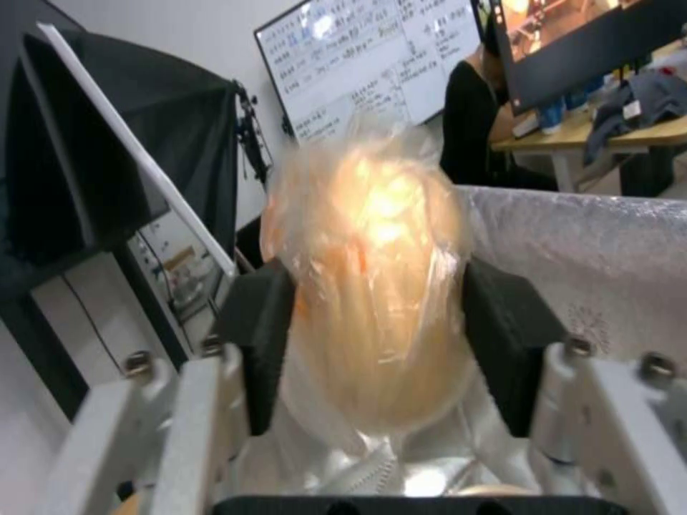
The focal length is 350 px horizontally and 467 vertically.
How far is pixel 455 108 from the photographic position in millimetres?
1495

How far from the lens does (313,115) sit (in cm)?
227.8

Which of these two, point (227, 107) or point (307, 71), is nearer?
point (227, 107)

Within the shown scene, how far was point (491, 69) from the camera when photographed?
52.89 inches

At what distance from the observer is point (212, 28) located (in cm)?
216.0

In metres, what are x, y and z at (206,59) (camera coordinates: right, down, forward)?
(-0.888, -0.954, 2.193)

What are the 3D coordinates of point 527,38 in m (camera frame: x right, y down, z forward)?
(0.544, -0.490, 1.022)

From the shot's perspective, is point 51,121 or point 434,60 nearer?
point 51,121

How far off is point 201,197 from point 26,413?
589 millimetres

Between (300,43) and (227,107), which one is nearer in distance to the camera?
(227,107)

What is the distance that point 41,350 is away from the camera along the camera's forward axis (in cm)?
66.7

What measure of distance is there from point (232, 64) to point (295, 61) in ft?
1.358

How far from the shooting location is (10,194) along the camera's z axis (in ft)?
2.170

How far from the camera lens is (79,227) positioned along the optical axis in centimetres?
77.9

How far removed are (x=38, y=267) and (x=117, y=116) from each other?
1.248 feet

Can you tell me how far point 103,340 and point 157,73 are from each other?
61.0cm

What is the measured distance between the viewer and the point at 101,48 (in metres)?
0.950
